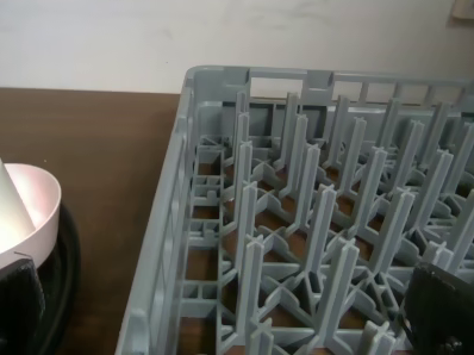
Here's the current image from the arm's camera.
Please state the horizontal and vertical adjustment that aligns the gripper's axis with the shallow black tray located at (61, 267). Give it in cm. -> left by 12.3 centimeters / down by 13.9 centimeters
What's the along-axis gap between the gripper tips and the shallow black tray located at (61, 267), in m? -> about 0.152 meters
